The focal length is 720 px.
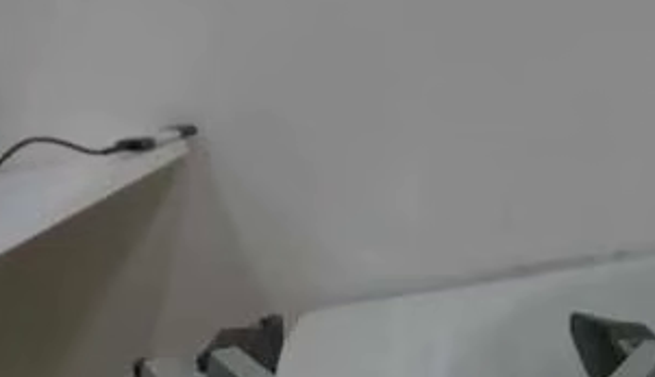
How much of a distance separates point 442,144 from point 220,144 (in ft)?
0.770

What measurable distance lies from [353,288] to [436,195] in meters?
0.139

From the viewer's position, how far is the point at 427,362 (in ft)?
1.951

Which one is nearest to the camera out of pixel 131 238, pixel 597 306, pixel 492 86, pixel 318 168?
pixel 597 306

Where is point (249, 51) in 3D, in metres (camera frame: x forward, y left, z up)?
(0.733, 0.078, 0.140)

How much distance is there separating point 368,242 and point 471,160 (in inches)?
5.53

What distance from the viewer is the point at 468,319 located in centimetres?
65.4

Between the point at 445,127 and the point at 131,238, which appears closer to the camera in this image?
the point at 445,127

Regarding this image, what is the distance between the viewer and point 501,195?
2.330 ft

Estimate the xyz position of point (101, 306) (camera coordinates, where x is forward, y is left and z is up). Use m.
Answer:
(0.858, 0.259, -0.135)

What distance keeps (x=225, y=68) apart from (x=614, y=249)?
43.6cm

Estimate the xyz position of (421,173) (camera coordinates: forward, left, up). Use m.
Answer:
(0.724, -0.096, 0.016)

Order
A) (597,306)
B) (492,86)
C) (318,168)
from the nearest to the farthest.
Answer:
(597,306), (492,86), (318,168)

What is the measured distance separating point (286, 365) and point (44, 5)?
453 mm

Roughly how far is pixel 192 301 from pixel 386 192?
0.853ft

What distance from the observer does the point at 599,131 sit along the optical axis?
0.670 meters

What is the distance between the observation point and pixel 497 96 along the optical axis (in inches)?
26.94

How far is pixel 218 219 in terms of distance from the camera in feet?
2.598

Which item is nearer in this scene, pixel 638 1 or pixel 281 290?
pixel 638 1

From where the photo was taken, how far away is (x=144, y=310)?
2.773 ft

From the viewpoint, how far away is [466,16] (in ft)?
2.199

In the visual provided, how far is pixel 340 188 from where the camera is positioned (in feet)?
2.458

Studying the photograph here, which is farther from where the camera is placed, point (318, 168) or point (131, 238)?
point (131, 238)
